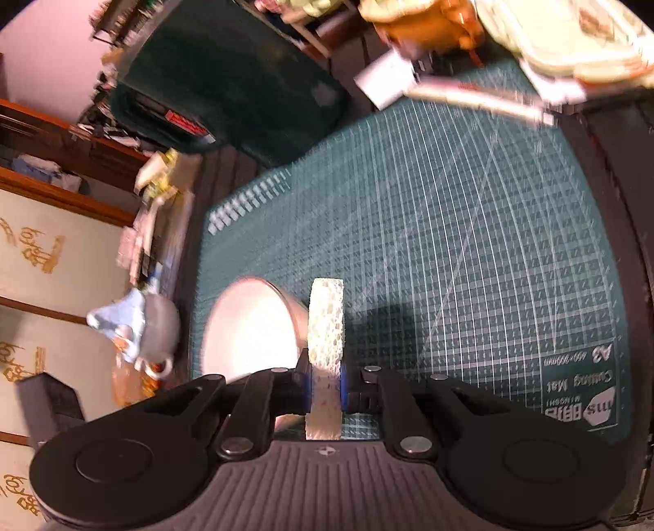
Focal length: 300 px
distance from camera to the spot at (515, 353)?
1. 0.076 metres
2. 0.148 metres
2
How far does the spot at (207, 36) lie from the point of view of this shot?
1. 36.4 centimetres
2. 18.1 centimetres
2
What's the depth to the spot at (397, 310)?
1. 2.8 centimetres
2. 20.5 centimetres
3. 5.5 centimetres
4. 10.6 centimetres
2
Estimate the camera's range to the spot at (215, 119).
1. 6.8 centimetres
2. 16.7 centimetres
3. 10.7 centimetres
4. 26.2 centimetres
4
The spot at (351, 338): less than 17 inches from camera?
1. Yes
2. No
1
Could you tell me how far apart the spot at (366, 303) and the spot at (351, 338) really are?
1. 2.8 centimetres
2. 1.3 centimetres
1
